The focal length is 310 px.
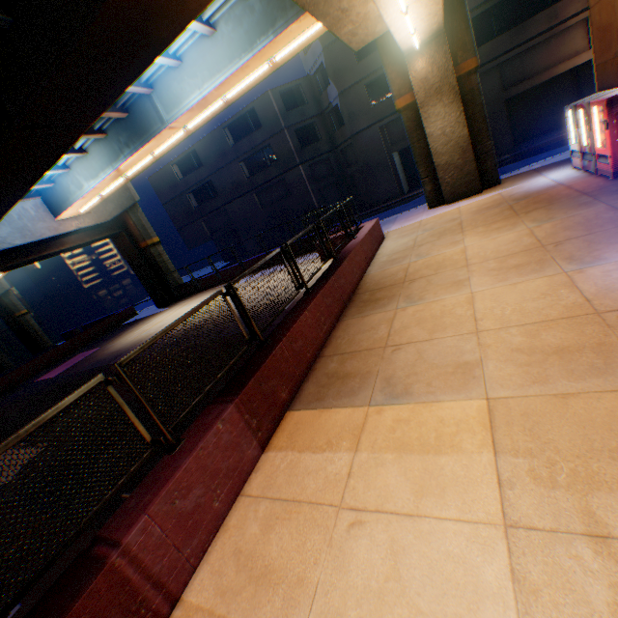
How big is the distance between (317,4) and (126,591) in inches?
434

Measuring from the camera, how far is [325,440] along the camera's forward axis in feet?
13.9

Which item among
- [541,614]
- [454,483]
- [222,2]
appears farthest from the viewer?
[222,2]

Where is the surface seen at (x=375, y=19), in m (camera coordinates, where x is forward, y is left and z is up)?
(9.59, -2.05, 8.98)

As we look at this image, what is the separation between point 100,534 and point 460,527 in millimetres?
3372

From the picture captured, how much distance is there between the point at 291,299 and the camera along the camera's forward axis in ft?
23.5

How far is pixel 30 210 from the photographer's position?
16750 millimetres

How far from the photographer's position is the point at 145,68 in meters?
8.24

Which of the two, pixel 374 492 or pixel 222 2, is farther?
pixel 222 2

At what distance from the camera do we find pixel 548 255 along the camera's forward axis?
6172 millimetres

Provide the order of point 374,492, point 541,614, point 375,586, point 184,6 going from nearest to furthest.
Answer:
point 541,614 → point 375,586 → point 374,492 → point 184,6

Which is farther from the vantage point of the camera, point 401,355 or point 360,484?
point 401,355

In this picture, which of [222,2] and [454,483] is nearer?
[454,483]

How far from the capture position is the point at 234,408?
4.26m

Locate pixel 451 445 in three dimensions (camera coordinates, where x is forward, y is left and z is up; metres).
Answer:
(3.37, -1.55, -1.49)

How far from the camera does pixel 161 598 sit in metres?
2.99

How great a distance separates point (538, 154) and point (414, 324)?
18997mm

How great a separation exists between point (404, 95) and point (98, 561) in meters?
16.4

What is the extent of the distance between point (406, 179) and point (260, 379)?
27467 millimetres

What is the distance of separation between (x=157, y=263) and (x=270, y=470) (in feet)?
75.1

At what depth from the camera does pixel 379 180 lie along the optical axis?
82.3ft

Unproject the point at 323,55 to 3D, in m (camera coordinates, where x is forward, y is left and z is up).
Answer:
(22.80, -1.03, 18.70)

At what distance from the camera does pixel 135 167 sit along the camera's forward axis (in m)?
15.3
